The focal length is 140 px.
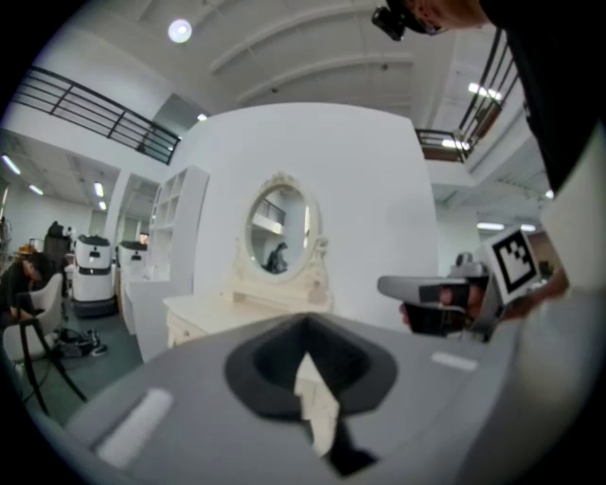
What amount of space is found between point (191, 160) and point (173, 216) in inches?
43.89

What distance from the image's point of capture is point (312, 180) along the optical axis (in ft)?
2.776

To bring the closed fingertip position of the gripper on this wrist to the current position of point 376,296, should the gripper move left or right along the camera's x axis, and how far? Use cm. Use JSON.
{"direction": "right", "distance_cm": 34.8}

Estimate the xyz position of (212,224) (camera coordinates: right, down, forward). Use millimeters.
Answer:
(-805, -159, 1124)

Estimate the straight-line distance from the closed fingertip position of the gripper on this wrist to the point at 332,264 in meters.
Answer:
0.648

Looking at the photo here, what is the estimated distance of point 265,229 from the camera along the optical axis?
0.913 metres

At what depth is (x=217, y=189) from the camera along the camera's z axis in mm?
1179

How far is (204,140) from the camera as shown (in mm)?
1554

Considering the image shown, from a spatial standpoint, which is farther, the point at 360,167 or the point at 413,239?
the point at 360,167

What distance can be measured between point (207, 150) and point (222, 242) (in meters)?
1.370

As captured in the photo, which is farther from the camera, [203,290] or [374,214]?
[203,290]

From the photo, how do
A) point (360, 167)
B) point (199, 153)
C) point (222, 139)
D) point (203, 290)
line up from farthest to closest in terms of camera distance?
point (199, 153)
point (222, 139)
point (203, 290)
point (360, 167)

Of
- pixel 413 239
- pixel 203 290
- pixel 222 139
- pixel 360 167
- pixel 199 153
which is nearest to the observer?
pixel 413 239

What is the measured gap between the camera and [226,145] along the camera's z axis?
1.274m

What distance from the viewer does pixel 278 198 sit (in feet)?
2.996

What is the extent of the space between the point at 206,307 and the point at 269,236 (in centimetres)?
54.7

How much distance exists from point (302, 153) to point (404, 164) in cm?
66.0

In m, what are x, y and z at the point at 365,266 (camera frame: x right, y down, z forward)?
(0.309, 0.119, 0.681)

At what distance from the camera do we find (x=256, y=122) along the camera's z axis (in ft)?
3.839

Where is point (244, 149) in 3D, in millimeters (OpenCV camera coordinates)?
(-557, -878, 1138)

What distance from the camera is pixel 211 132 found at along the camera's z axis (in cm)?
152.3

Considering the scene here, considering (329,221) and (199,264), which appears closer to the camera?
(329,221)

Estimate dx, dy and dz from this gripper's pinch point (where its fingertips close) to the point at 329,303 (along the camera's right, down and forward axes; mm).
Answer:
(106, 229, 521)

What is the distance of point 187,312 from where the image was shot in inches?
20.49

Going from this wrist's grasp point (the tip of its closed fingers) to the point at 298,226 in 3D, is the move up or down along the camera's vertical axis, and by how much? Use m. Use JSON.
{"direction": "up", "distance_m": 0.148}

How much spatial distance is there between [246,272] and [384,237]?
82.8 cm

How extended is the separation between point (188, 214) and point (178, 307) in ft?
3.068
